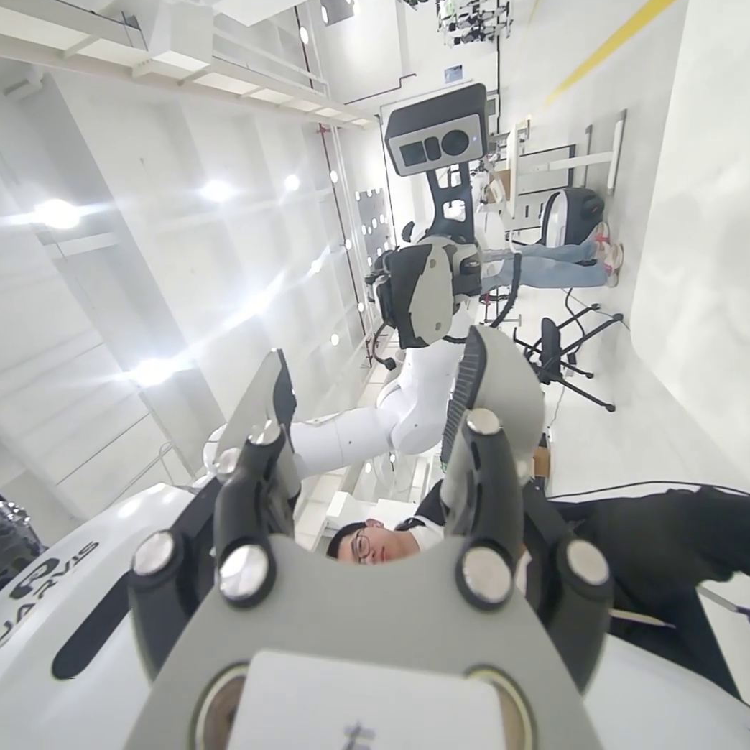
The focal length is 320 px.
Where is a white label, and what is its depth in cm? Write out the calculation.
Pixel: (297, 701)
Edges: (241, 700), (498, 700)
Size in the image = 498 - 241 = 257 px
True size ≈ 3.7 cm
Distance = focal length * true size / size in the image = 320 * 3.7 / 257 = 4.6 cm
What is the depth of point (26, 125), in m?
3.05
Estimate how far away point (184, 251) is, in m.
3.92
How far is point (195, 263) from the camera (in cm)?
402.2
